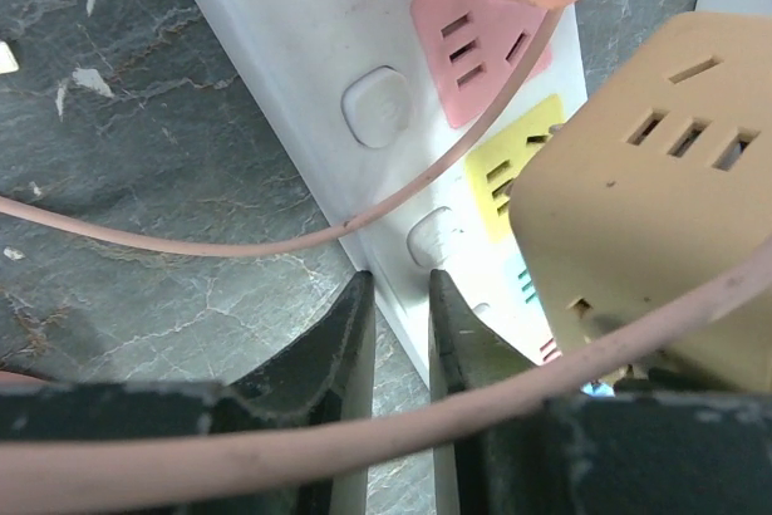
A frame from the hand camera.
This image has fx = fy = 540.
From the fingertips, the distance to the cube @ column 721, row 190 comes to 9.4 centimeters.
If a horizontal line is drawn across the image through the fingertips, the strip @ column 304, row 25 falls above it.
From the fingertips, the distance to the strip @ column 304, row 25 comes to 7.5 centimeters.
